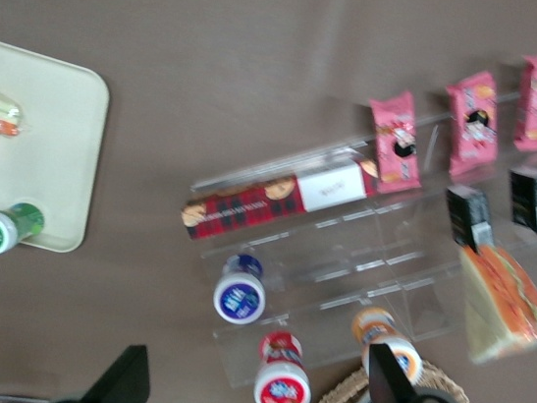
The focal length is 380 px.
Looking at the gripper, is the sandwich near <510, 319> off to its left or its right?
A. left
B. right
B
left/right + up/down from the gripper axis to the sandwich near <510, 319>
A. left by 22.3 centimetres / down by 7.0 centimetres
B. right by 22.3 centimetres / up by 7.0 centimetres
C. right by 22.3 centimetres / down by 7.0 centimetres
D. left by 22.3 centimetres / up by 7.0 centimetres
C
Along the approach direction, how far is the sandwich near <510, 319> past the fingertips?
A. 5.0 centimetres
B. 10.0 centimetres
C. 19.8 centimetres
C
